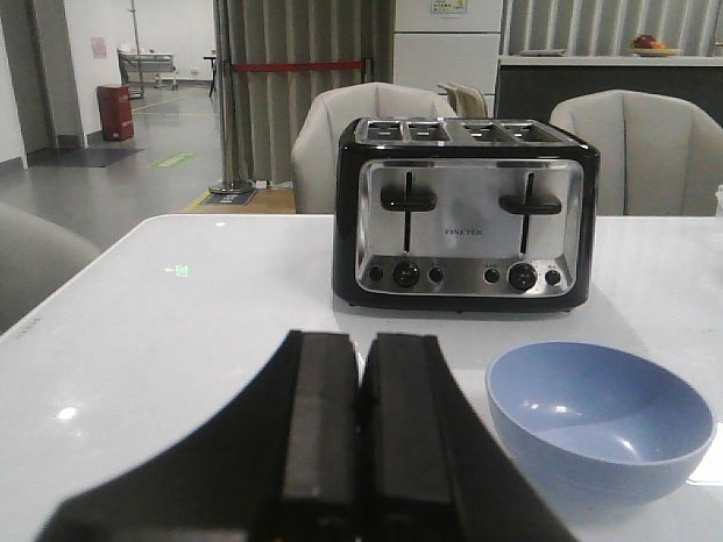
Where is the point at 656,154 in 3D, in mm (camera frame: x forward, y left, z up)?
(1499, -775, 308)

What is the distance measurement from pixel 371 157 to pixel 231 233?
14.49 inches

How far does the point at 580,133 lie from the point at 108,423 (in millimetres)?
1391

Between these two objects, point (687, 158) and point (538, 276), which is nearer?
point (538, 276)

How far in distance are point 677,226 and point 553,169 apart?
473 mm

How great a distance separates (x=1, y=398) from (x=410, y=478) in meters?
0.480

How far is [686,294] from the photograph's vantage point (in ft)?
2.130

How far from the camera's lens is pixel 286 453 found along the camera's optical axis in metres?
0.080

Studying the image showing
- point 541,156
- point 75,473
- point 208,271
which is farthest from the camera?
point 208,271

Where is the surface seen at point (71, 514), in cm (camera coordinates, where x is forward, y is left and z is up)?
(6.0, 3.0, -2.5)

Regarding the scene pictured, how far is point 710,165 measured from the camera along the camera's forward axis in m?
1.435

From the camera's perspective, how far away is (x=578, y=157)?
0.533 metres

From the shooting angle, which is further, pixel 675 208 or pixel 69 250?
pixel 675 208

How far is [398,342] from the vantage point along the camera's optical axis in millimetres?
111

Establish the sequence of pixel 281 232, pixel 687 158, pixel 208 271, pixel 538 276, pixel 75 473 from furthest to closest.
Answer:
pixel 687 158 → pixel 281 232 → pixel 208 271 → pixel 538 276 → pixel 75 473

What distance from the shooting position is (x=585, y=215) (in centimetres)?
55.1

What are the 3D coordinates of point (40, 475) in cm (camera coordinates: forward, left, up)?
(37.8, 20.7, -13.1)

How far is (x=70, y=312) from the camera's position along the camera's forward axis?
0.596 meters

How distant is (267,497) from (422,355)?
0.046 metres

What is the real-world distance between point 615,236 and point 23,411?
2.490 ft

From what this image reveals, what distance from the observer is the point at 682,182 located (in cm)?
148.6

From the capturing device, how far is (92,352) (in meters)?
0.519

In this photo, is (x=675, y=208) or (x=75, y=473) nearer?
(x=75, y=473)
